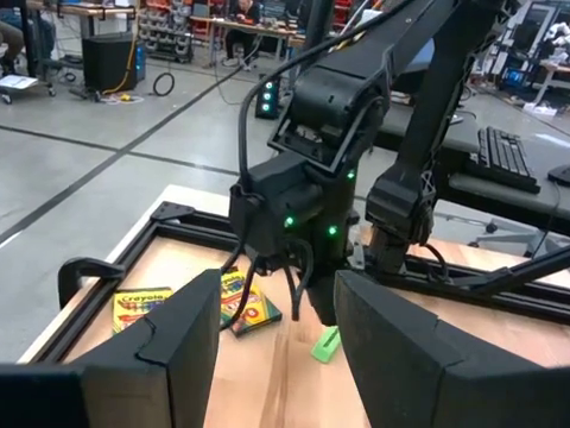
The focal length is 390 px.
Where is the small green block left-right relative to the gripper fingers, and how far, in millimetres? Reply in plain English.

Roughly 92 millimeters right for the small green block.

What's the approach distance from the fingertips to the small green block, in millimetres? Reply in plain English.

The small green block: 292 millimeters.

